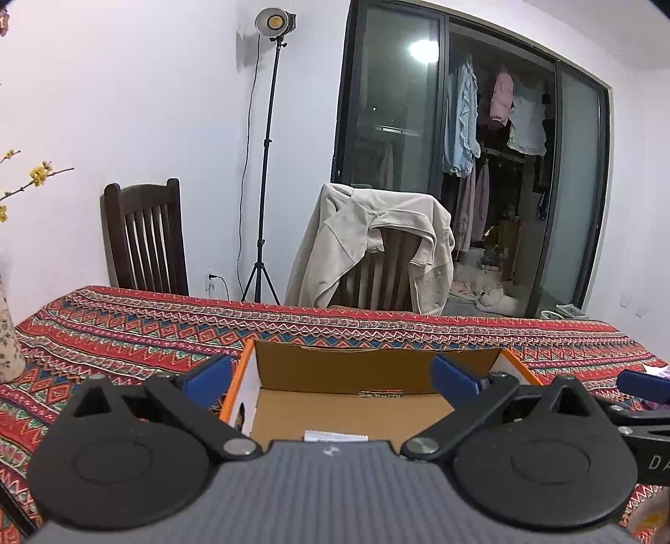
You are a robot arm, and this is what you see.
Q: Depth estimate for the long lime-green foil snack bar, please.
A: The camera can't see the long lime-green foil snack bar from here.
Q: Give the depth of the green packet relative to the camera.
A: I don't see the green packet anywhere in the frame.
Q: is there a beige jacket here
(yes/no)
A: yes
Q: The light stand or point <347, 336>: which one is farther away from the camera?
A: the light stand
